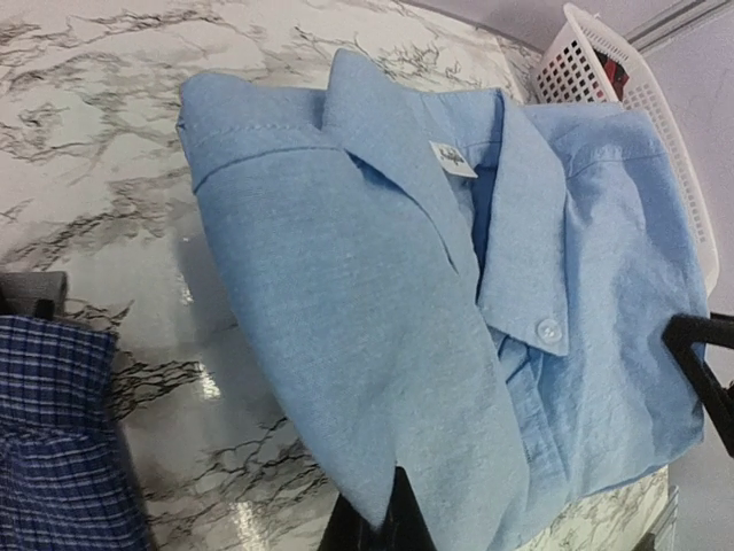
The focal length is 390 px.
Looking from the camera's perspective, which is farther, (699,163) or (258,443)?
(699,163)

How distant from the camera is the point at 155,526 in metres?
0.16

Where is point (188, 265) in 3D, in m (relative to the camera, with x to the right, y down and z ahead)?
(-0.103, -0.010, 0.198)

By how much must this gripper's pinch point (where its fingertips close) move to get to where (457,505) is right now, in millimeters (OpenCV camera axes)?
(25, 15, 11)

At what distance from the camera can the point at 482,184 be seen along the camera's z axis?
18.4 centimetres

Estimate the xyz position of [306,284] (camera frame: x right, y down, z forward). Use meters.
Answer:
(-0.014, 0.000, 0.079)

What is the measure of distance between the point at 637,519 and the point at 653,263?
17.35 inches

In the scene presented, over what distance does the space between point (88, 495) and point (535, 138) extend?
0.25 metres

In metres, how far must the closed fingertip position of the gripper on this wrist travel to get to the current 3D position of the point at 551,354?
0.11

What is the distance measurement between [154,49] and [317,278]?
24.7 cm

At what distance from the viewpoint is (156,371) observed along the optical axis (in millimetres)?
180

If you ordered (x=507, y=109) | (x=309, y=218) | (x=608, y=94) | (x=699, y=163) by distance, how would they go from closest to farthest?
(x=309, y=218), (x=507, y=109), (x=608, y=94), (x=699, y=163)

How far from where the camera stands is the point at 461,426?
0.10 m

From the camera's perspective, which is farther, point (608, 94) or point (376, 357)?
point (608, 94)

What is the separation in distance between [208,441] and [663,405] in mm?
253

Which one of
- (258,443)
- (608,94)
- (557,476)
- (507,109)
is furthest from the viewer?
(608,94)

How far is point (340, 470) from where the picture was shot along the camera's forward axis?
0.249 feet

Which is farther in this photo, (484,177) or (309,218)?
(484,177)

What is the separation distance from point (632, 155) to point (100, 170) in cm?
29.8

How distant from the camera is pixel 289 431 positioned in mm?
208

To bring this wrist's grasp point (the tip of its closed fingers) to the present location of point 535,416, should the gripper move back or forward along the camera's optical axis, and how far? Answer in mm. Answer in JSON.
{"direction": "forward", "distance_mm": 69}

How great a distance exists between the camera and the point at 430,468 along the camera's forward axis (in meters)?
0.10

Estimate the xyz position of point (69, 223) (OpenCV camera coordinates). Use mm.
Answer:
(-170, -33, 168)

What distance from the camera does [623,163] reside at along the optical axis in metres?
0.17

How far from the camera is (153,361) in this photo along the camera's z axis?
0.18 metres

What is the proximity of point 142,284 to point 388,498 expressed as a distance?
0.18 m

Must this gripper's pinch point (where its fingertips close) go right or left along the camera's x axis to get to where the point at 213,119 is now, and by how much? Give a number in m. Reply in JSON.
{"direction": "left", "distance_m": 0.037}
